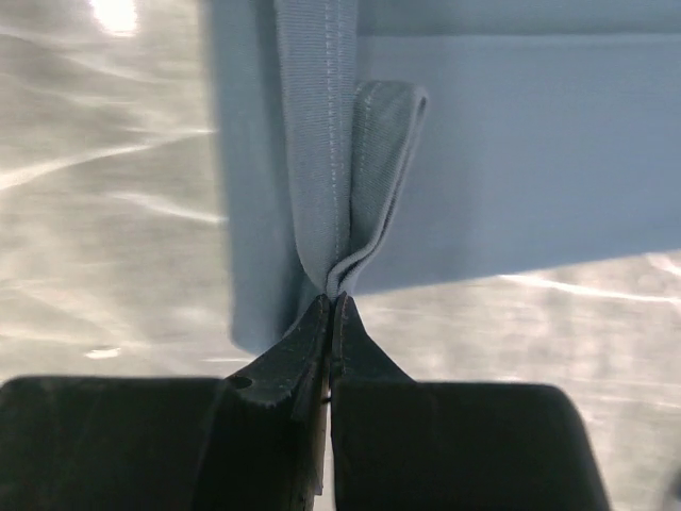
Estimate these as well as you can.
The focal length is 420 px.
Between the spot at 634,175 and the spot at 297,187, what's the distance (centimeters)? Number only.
19

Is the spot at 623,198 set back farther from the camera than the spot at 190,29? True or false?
True.

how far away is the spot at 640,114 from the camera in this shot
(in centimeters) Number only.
21

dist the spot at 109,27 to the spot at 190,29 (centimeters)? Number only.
3

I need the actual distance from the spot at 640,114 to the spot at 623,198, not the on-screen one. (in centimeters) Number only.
4

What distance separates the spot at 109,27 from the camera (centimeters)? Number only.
16

